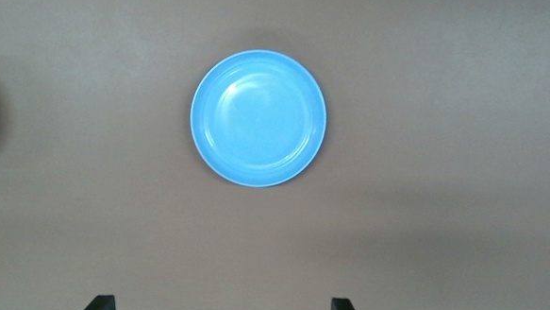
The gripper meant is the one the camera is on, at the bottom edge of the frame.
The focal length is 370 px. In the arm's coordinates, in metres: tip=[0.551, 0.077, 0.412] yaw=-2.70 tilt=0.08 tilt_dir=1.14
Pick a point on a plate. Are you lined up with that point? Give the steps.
Plate: at (258, 117)
Where the gripper would land: (256, 167)
Error right in the image ~ 0.004 m
Error up in the image ~ 0.076 m
Image right, in the arm's axes = (cos(yaw), sin(yaw)) = (cos(-2.70), sin(-2.70)) = (-0.904, -0.427)
Image up, in the arm's axes = (-sin(yaw), cos(yaw)) = (0.427, -0.904)
Move = error right * image right + error up * image up = 0.004 * (-0.904, -0.427) + 0.076 * (0.427, -0.904) = (0.029, -0.070) m
Target = tip + move = (0.551, 0.077) + (0.029, -0.070) = (0.580, 0.007) m
Length of the move = sqrt(0.029**2 + (-0.070)**2) = 0.076 m
Lined up (within 0.02 m)? 0.076 >= 0.02, so no
